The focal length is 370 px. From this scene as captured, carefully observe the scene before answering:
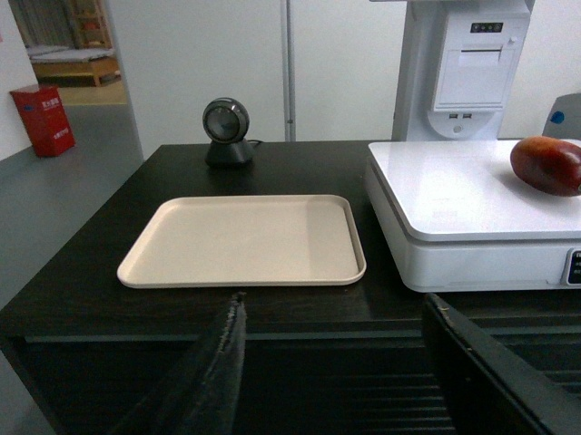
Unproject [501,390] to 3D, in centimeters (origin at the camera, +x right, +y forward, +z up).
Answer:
(3.7, 6.7, -3.0)

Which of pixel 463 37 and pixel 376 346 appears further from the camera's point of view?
pixel 463 37

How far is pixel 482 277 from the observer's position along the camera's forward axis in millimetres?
378

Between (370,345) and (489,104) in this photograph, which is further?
(489,104)

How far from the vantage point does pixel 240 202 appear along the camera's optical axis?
0.609 meters

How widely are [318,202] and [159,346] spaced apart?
321 millimetres

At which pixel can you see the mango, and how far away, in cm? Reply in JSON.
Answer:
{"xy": [546, 165], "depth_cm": 40.4}

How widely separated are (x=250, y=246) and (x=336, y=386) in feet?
0.682

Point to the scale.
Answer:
(454, 194)

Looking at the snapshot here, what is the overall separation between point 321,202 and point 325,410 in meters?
0.308

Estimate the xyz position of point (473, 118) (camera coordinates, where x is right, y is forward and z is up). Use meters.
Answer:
(0.304, 0.639, 0.190)

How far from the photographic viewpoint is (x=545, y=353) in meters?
0.395

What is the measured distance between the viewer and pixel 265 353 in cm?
39.5

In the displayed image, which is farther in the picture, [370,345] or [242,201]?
[242,201]

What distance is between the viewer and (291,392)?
1.376 ft

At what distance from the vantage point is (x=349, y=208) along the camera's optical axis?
22.17 inches

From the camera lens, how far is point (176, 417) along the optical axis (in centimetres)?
6.1

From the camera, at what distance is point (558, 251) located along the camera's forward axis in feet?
1.203

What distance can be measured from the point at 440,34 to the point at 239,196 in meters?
0.404
